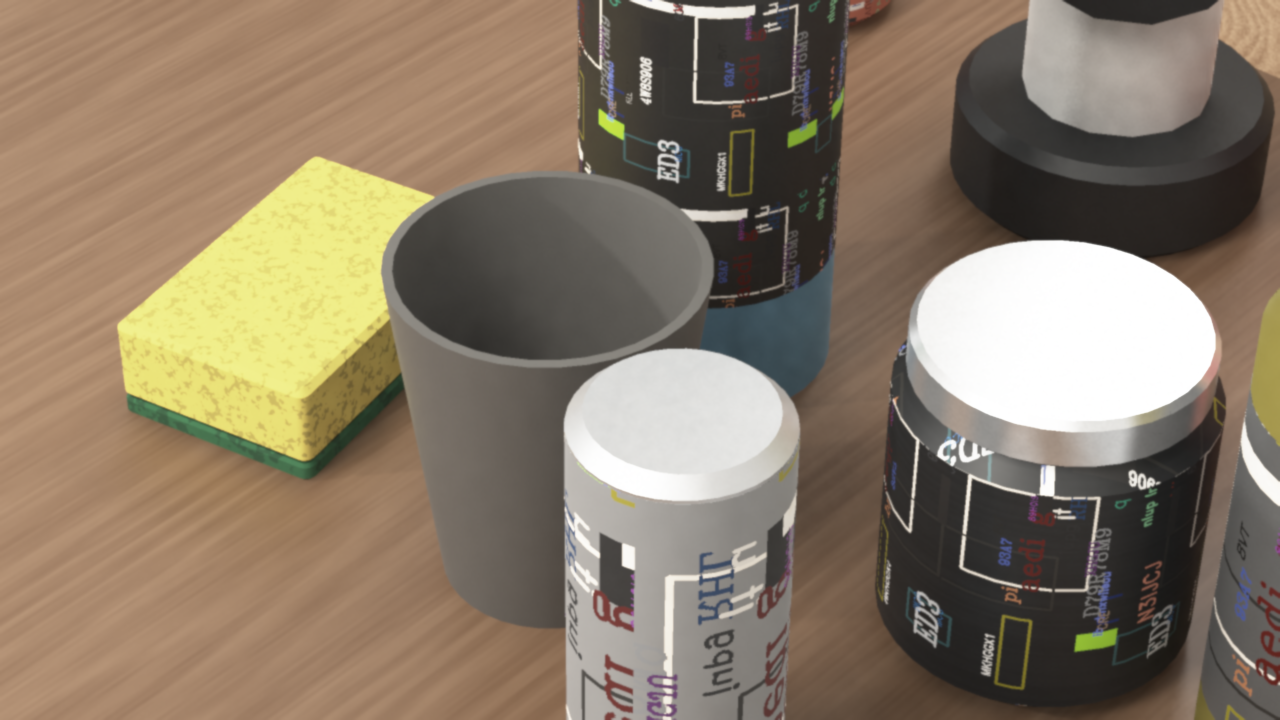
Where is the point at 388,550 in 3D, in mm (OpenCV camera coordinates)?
(-70, 53, 835)

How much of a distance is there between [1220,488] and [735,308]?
14.8 centimetres

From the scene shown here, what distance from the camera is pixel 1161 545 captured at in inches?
29.77

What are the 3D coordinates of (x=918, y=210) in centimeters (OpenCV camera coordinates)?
(9.0, -4.8, 96.7)

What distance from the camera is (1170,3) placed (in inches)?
35.17

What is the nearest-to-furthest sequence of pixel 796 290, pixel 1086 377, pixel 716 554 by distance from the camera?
pixel 716 554 → pixel 1086 377 → pixel 796 290

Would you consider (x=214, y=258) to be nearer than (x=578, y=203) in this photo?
No

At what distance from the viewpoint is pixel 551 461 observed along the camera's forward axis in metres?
0.764

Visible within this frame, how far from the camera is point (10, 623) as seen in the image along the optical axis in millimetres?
811

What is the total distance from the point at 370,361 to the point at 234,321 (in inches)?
1.60

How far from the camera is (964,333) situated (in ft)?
2.478

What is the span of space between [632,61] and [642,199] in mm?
42

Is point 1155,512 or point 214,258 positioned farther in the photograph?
point 214,258

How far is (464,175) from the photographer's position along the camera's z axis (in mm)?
981

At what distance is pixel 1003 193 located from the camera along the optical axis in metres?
0.947

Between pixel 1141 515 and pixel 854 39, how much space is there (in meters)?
0.343

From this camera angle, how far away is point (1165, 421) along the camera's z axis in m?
0.734
